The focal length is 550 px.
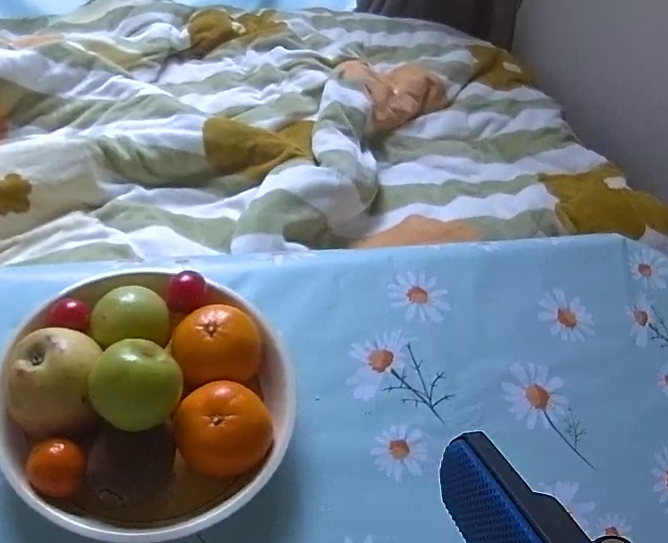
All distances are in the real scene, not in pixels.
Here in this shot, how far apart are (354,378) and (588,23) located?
3.829ft

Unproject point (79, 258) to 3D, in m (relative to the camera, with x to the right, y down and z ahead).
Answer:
(-0.305, -0.016, 0.615)

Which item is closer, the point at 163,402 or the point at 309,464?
the point at 163,402

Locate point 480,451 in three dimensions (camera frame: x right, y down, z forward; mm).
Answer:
(32, 37, 108)

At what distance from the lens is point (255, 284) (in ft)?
1.448

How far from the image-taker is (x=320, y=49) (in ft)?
3.615

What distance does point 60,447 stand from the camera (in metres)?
0.276

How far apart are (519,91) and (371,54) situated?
341 mm

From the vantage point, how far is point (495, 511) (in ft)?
0.311

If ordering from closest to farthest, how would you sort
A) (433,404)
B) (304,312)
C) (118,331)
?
(118,331) → (433,404) → (304,312)

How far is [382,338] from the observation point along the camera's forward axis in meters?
0.426

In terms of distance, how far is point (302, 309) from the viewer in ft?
1.417

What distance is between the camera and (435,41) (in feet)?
4.086

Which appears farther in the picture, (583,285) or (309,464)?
(583,285)

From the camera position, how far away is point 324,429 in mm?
365

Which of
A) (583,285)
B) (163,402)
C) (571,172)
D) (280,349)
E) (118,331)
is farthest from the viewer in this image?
(571,172)

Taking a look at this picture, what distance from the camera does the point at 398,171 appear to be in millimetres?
904

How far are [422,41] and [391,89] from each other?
0.342 metres

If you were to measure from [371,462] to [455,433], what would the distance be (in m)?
0.068

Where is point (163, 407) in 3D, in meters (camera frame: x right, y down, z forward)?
(-0.091, 0.075, 0.286)

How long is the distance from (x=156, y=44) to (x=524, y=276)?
2.904ft

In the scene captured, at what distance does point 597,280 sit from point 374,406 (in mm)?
287

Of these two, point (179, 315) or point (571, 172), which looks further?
point (571, 172)
